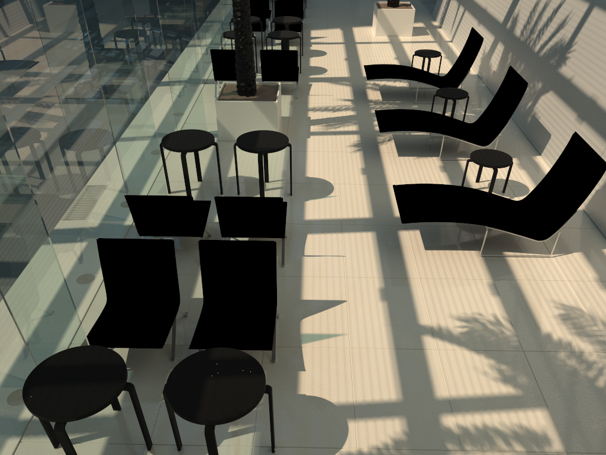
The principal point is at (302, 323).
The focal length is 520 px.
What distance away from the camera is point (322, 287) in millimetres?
5615

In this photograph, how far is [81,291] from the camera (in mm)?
5162

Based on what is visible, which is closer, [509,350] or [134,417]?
[134,417]

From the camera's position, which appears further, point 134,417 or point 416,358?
point 416,358

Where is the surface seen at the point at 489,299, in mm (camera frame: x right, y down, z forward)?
(1981, -256, 5475)

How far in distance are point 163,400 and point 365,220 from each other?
363 centimetres

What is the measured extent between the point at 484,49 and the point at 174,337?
10.3 metres

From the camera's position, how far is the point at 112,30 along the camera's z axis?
5.19 metres

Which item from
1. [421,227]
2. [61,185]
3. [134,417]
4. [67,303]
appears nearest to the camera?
[67,303]

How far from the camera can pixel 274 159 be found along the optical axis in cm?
807

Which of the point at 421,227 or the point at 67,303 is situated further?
the point at 421,227

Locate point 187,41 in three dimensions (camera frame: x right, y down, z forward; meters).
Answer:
(-1.74, -4.27, 7.80)

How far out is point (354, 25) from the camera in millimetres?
15043

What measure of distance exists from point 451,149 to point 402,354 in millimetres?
4980

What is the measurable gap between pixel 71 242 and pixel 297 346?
2.37 m

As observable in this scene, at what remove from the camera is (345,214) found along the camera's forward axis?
22.3 ft

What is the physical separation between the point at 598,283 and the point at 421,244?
1.98 metres

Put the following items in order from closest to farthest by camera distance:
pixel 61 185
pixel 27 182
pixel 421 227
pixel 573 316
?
pixel 27 182 < pixel 61 185 < pixel 573 316 < pixel 421 227

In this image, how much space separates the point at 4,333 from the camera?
152 inches

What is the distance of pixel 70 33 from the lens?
4.82m

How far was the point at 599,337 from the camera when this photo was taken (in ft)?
16.5

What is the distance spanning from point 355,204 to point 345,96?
443 cm

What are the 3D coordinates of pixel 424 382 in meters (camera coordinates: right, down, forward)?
(1.08, 0.52, 4.58)
